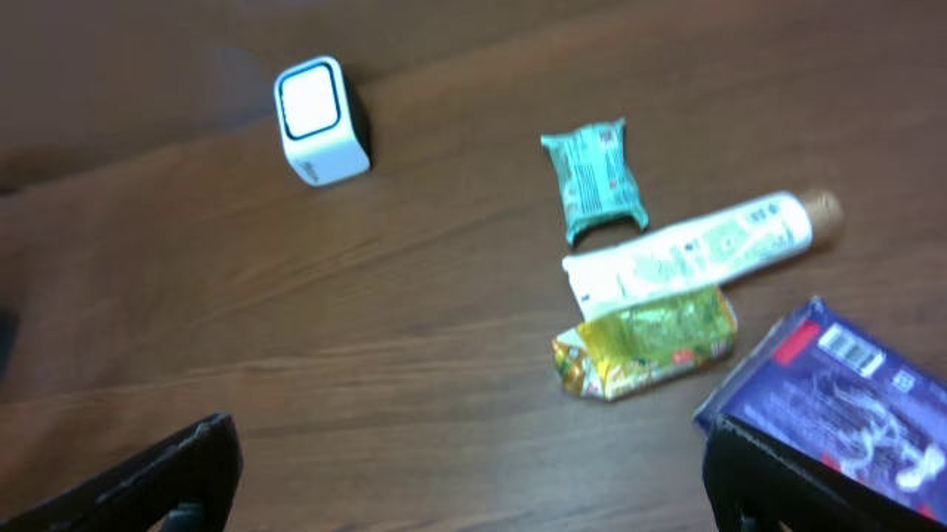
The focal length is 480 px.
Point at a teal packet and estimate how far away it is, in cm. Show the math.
Location: (600, 192)
Edges: (560, 190), (630, 173)
Apparent size = √((630 - 560)² + (190 - 173)²) = 72 px
Real size ≈ 6.7 cm
Distance from the camera = focal length × real size / apparent size = 480 × 6.7 / 72 = 44.7 cm
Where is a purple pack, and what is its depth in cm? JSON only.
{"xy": [823, 386], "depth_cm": 30.0}
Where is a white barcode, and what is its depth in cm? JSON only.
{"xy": [839, 342], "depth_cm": 31.0}
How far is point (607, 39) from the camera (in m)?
0.557
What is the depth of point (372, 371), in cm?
47.2
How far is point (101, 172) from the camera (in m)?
0.770
